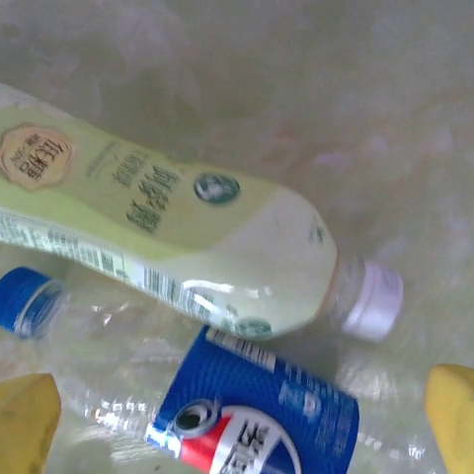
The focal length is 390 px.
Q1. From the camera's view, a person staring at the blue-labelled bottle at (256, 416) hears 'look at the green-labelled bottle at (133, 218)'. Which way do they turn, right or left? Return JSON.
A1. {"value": "left"}

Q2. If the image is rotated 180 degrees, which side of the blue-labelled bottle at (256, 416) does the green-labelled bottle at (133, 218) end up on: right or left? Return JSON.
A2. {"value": "right"}

